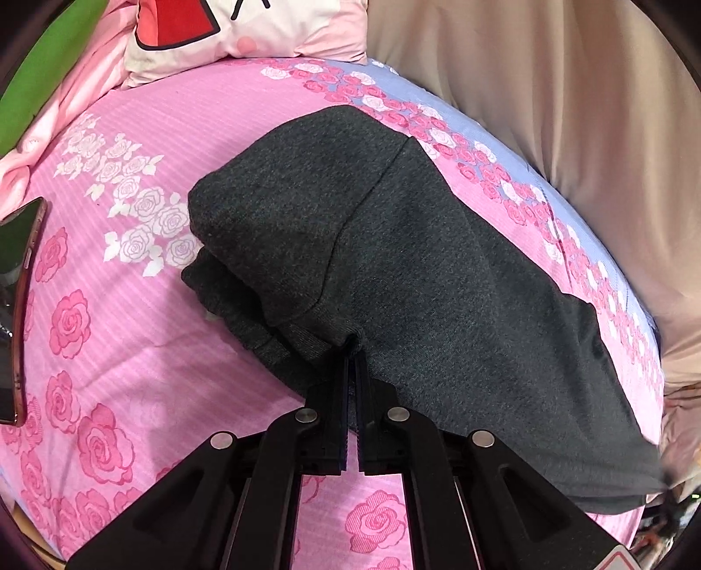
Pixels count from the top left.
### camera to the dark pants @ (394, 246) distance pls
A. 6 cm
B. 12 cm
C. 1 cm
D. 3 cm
B.

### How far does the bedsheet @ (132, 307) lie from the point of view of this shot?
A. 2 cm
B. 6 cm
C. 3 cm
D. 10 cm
D.

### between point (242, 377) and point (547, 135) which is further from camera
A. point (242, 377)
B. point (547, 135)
B.

